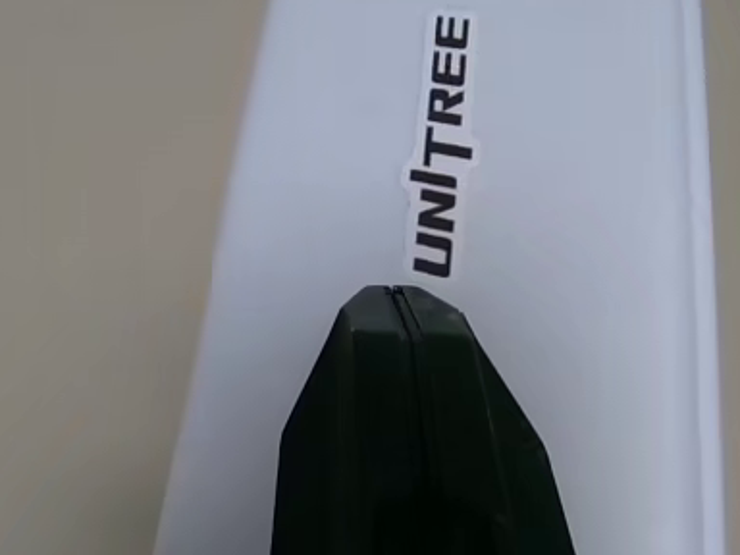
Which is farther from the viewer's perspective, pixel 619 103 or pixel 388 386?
pixel 619 103

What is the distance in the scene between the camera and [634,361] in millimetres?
132

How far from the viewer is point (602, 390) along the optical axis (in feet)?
0.425

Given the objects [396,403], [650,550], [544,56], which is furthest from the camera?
[544,56]

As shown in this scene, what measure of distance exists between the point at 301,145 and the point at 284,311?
3.4 centimetres

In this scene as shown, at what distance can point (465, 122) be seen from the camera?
149mm

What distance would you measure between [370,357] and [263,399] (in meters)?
0.045

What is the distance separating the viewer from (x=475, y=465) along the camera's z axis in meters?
0.077

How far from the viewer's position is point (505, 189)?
143 mm

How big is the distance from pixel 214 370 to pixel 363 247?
3.5cm

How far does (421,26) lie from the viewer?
0.158m

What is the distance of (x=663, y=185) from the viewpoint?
0.145 meters

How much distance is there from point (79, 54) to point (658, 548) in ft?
0.532

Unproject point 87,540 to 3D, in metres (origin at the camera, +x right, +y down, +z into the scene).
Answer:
(-0.052, 0.049, 0.138)

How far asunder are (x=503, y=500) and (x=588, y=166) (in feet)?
0.286

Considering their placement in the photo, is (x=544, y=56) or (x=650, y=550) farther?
(x=544, y=56)

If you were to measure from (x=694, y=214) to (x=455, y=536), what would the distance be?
0.098 metres

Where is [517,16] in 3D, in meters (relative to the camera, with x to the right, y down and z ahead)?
(0.030, -0.054, 0.158)

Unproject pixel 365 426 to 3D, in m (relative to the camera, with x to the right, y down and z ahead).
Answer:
(-0.001, 0.016, 0.081)

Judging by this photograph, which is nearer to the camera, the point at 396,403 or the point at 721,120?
the point at 396,403

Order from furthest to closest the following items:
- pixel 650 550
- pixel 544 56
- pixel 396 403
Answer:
pixel 544 56, pixel 650 550, pixel 396 403

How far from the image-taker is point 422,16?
0.521 feet

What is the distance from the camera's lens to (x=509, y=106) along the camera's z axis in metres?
0.149
